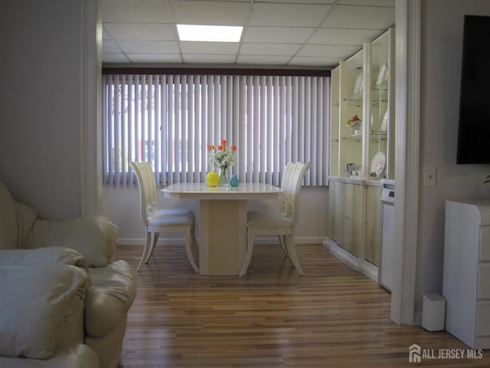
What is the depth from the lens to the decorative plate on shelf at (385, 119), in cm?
402.7
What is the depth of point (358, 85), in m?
4.93
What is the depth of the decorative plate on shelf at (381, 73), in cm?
408.4
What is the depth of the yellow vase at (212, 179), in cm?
463.7
